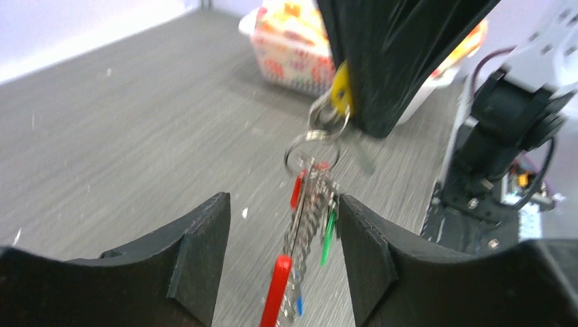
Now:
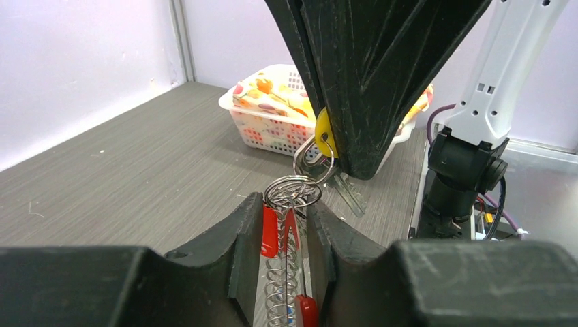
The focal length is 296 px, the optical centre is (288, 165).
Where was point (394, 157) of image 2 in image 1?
[426, 107]
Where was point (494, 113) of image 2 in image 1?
[570, 51]
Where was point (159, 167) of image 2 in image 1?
[171, 93]
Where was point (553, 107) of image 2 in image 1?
out of view
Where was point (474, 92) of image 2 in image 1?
[551, 24]
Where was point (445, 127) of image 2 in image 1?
[501, 68]
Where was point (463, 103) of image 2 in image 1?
[533, 37]
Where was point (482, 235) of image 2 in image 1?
[514, 198]
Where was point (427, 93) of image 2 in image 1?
[481, 32]
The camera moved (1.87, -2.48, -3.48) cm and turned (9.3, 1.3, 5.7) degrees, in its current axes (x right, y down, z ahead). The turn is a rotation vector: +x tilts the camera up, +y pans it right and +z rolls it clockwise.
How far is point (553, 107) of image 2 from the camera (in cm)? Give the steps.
Same point in image 1: out of view, so can't triangulate
Depth by eye ~ 57.7 cm
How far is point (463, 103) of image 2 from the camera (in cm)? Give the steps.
Same point in image 1: (533, 37)
Lens distortion: small
Corrected for the turn = (533, 37) rotated by (-9.3, -1.3, -5.7) degrees = (498, 71)
Disparity in x = 498 - 463 = 35 px
Pixels from centre = 498 - 288 = 210 px
Depth = (focal length * move right - pixels from centre * move ahead) / disparity = (296 * 1.87 - 210 * (-3.48)) / 35 = (553.52 - (-730.8)) / 35 = 1284.32 / 35 = 36.7 cm
